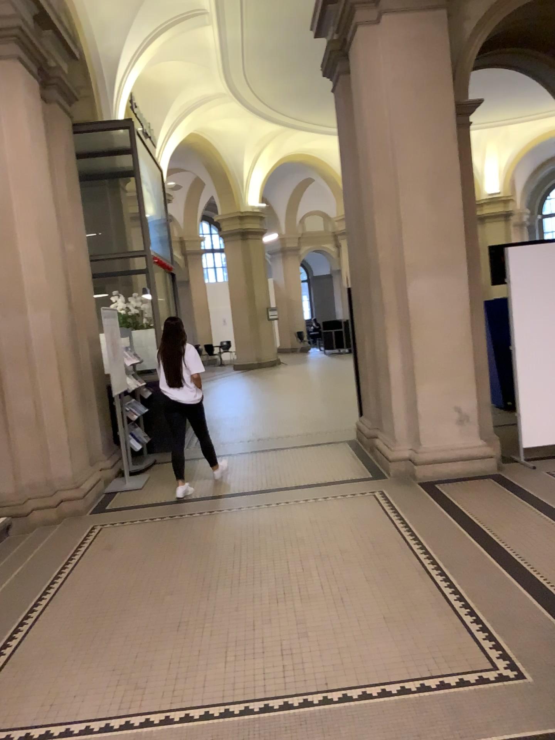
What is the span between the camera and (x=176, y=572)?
3896mm

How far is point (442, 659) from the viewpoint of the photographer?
2676 millimetres

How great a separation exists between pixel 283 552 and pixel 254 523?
628 mm

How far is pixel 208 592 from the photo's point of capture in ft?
11.7

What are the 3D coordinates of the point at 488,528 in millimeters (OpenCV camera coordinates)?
(1371, 1053, 4039)

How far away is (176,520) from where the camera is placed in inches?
192

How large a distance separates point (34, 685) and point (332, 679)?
1.35 m

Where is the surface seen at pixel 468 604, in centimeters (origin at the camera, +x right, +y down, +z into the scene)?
(95, 119, 311)

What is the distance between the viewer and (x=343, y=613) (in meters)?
3.16

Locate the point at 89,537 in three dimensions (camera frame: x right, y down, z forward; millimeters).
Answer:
(-1438, 1293, 4707)

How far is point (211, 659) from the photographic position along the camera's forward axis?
2869 millimetres

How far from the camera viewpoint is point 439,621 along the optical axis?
117 inches

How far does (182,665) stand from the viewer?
112 inches

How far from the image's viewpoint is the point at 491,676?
2.52m

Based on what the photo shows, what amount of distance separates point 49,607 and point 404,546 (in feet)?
7.14
